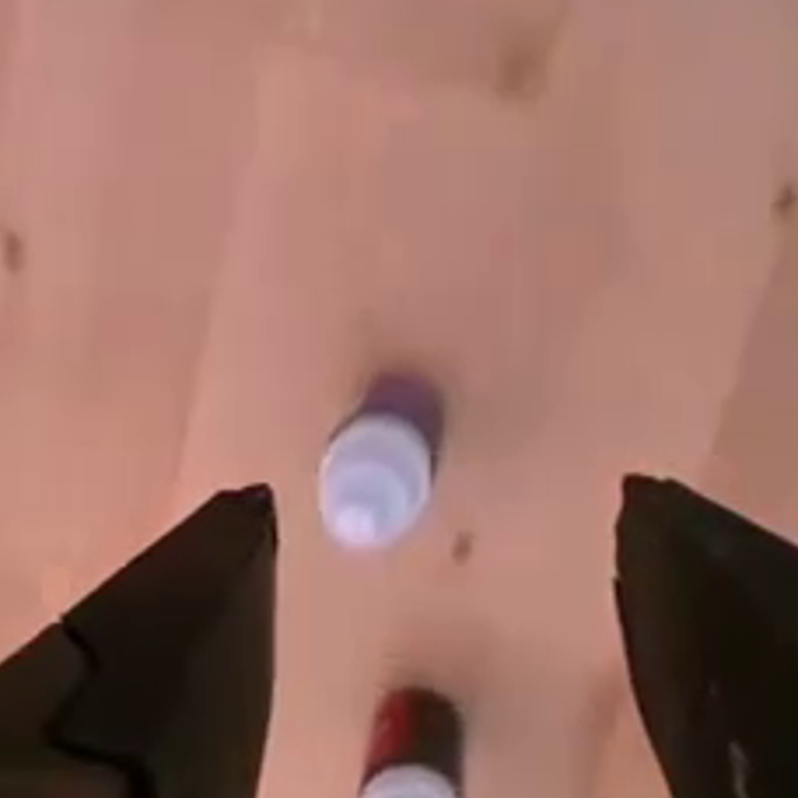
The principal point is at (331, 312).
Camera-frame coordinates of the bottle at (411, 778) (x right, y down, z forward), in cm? 1.5, 8.6, 20.9
